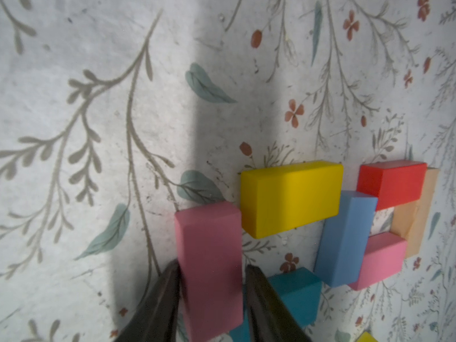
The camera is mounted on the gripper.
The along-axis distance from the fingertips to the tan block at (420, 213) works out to 7 centimeters.
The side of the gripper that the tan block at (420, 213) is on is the right.
